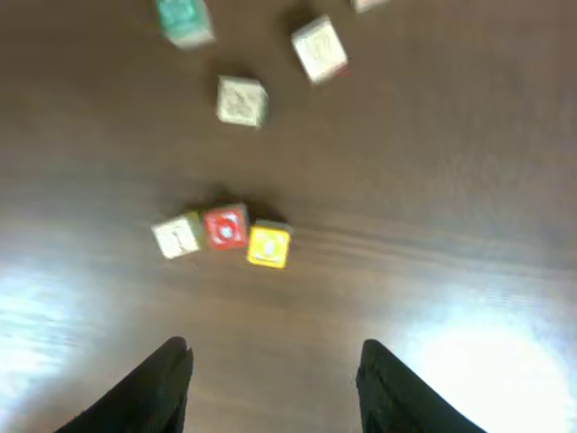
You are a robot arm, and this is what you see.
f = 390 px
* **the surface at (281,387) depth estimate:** 0.373 metres
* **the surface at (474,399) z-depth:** 0.358 metres
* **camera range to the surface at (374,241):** 0.334 metres
